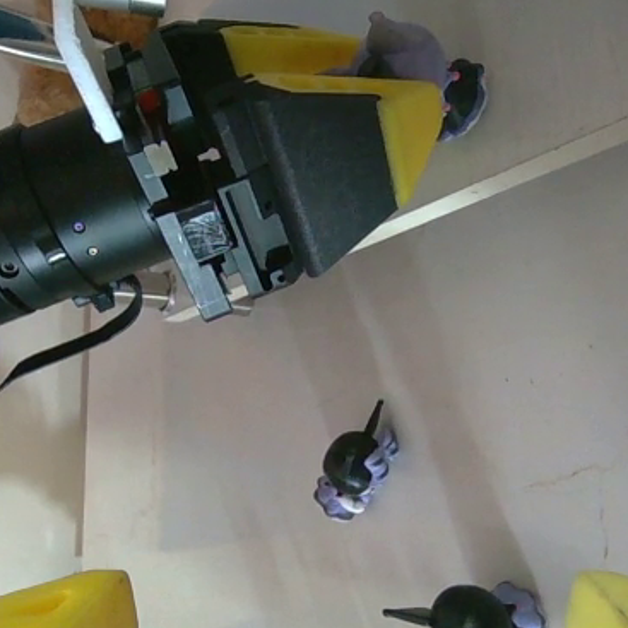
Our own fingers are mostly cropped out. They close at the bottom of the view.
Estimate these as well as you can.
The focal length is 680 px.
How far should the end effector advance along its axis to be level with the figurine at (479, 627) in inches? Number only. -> 5.0
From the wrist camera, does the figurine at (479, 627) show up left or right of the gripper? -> right
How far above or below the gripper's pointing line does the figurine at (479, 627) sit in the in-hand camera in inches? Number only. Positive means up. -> -5.8
